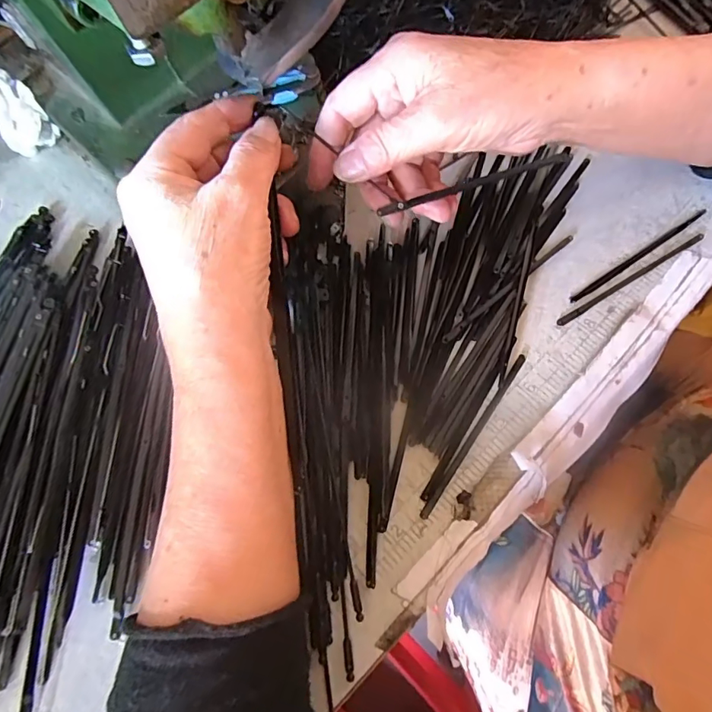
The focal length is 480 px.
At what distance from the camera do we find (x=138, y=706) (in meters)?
0.154

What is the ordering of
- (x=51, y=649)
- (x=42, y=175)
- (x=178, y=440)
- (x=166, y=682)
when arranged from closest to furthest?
(x=166, y=682) → (x=178, y=440) → (x=51, y=649) → (x=42, y=175)

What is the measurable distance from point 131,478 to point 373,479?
0.127 metres

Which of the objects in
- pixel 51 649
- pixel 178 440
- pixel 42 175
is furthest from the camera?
pixel 42 175

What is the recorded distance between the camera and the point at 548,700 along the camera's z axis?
30.2 cm

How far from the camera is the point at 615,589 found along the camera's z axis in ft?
0.903

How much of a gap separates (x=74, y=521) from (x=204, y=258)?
0.538 feet

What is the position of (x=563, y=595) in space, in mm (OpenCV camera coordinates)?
(138, 158, 309)

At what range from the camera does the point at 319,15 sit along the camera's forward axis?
22.5 centimetres

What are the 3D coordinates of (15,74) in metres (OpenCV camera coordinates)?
(-0.224, -0.188, 0.335)

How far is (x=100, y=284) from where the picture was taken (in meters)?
0.291

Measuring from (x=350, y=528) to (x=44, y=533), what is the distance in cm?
15.3

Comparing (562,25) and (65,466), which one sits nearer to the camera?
(65,466)

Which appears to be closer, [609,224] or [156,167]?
[156,167]

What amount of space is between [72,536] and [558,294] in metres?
0.287

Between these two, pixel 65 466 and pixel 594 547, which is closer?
pixel 65 466

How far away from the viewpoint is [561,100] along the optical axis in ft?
0.677

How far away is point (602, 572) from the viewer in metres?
0.287

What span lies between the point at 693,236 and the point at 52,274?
15.16 inches

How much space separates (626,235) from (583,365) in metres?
0.087

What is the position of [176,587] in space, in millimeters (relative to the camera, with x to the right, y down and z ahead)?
(-59, 78, 168)

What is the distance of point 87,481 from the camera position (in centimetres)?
26.2

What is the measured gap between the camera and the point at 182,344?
7.30 inches
